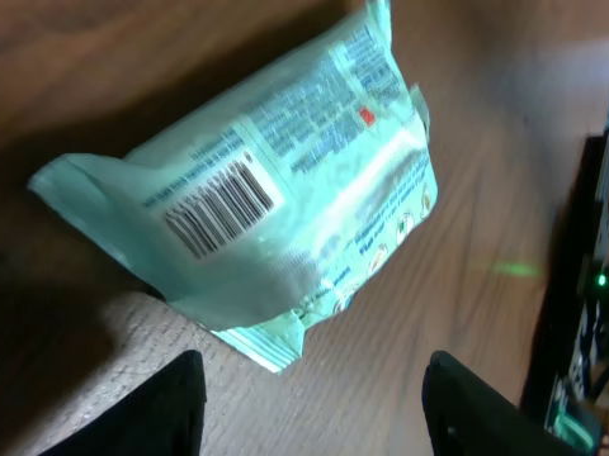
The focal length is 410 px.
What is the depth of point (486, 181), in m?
0.27
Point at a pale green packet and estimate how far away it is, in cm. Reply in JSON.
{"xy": [282, 165], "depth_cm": 10.1}
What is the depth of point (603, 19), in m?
0.53
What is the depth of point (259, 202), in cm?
9.6
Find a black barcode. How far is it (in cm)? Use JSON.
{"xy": [223, 208], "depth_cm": 9.1}
